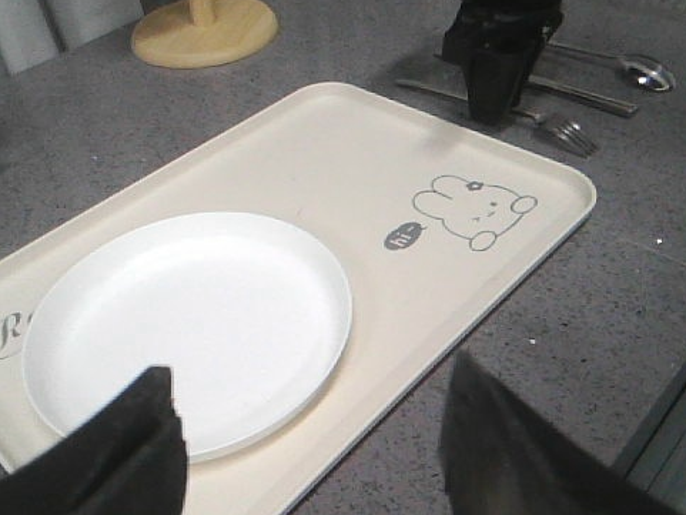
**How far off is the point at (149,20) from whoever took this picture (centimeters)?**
Looks like 75.3cm.

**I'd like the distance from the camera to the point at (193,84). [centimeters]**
64.6cm or so.

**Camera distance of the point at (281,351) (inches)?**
It's about 15.3in away.

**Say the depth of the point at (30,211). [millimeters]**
Close to 517mm.

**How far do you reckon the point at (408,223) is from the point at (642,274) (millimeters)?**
They're about 143mm apart.

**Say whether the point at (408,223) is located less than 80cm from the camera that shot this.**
yes

